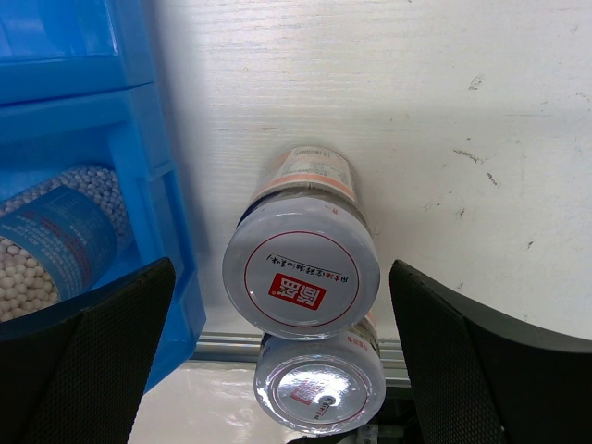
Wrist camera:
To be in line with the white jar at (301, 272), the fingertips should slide 0.8 cm to the right.
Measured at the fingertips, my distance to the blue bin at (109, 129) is 9.5 cm.
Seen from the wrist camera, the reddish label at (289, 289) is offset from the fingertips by 0.4 cm to the right.
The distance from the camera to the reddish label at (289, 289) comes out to 14.1 cm.
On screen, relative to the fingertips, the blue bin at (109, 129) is higher.
